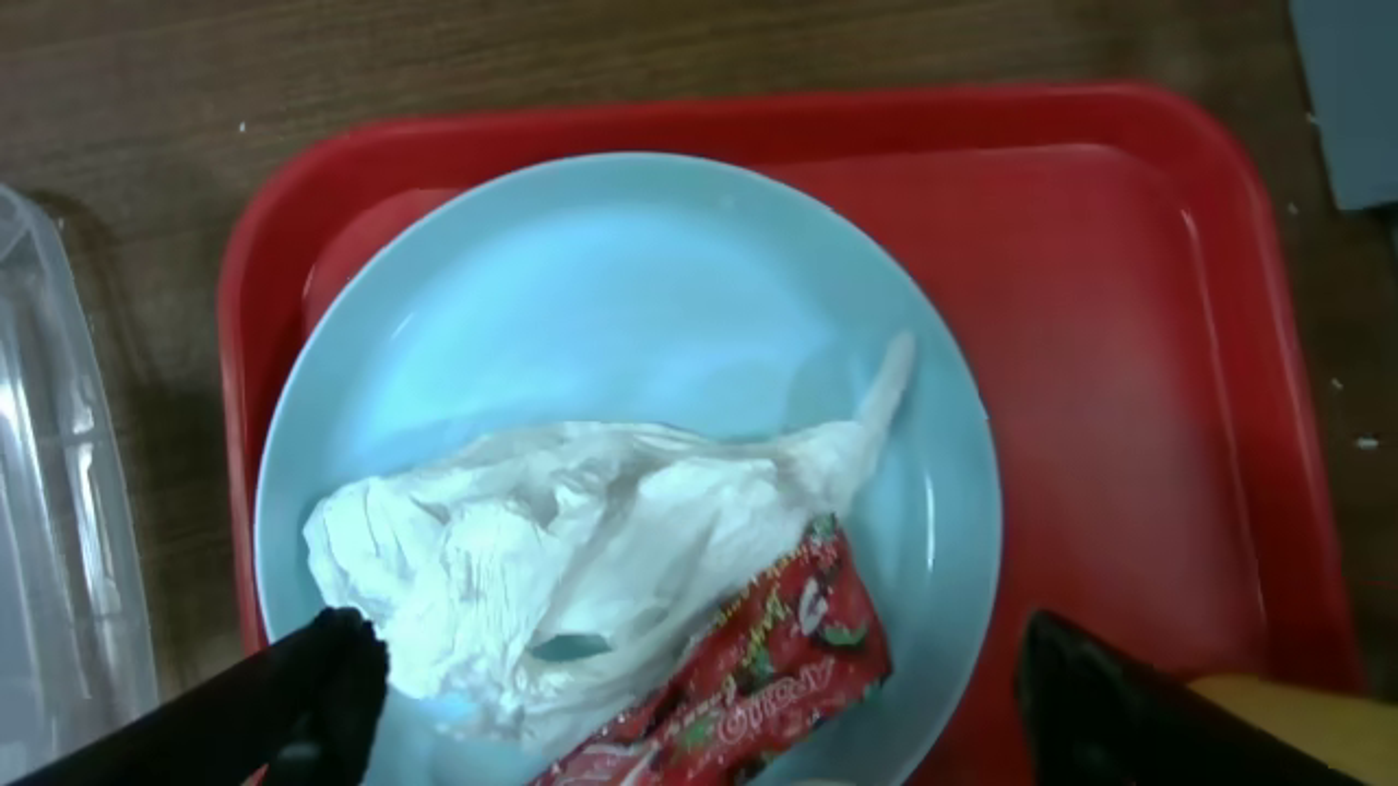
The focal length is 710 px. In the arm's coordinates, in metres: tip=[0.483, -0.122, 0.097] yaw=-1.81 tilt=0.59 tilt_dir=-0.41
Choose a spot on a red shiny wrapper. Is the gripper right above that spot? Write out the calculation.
Red shiny wrapper: pixel (765, 667)
Spot straight below the gripper: (659, 573)
Gap right in the picture ~ 0.025 m
Gap up in the picture ~ -0.021 m
Picture right, in the arm's axes = (cos(yaw), sin(yaw)) = (cos(-1.81), sin(-1.81)) = (-0.237, -0.972)
Picture up, in the arm's axes = (-sin(yaw), cos(yaw)) = (0.972, -0.237)
Move = gap right * picture right + gap up * picture up = 0.025 * (-0.237, -0.972) + (-0.021) * (0.972, -0.237) = (-0.026, -0.019) m
Target = tip + move = (0.483, -0.122) + (-0.026, -0.019) = (0.457, -0.141) m
Length of the move = sqrt((-0.026)**2 + (-0.019)**2) = 0.032 m
Lined up (within 0.02 m)? 0.032 >= 0.02, so no
